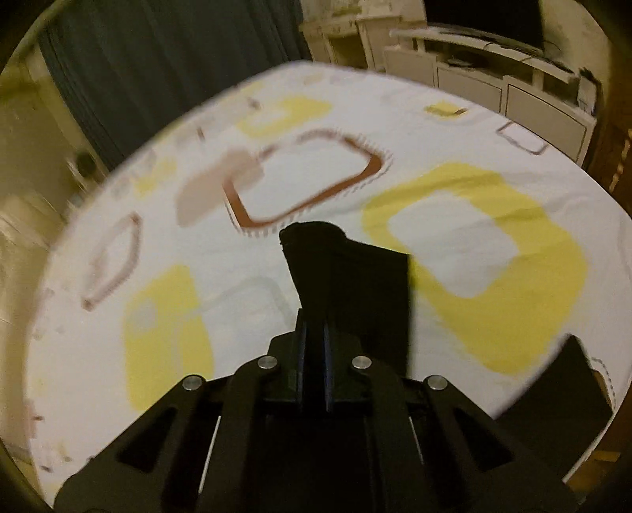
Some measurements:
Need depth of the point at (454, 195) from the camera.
9 inches
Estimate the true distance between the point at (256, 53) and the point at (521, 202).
109 inches
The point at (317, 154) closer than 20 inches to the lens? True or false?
True
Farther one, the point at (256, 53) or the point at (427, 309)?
The point at (256, 53)
